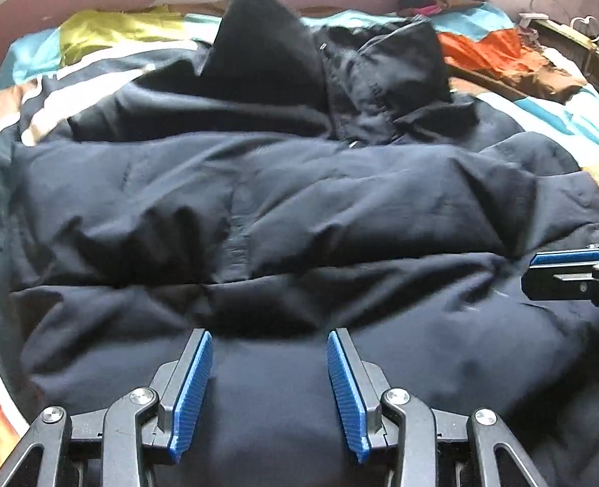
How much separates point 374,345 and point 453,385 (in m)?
0.04

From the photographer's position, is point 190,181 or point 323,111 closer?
point 190,181

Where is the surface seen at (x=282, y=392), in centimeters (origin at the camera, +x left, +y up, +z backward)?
(0.5, -5.4, -10.3)

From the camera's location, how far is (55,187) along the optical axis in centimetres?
13.1

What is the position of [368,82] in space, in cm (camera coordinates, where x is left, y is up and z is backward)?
(-6.6, 14.7, -25.4)

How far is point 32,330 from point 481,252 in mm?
238

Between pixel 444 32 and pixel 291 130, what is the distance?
2.318 ft

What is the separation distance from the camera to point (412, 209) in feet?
0.49

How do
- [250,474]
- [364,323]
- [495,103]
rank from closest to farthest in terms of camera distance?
[250,474]
[364,323]
[495,103]

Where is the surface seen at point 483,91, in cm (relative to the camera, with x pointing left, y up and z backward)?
(-35.3, 28.5, -46.1)

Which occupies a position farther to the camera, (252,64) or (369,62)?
(369,62)

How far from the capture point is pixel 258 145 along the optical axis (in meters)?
0.17

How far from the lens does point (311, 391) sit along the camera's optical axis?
10.3 centimetres

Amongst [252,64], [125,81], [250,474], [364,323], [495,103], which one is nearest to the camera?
[250,474]

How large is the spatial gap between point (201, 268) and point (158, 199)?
0.136ft

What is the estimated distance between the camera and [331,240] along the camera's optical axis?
138 millimetres

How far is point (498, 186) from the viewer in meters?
0.17

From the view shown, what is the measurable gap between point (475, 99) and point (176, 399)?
1.257ft

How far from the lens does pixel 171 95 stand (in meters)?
0.20

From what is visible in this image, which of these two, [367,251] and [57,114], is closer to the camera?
[367,251]

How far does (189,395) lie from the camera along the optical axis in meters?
0.08

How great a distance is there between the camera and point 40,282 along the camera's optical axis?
0.358 feet

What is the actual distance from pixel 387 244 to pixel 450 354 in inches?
2.28
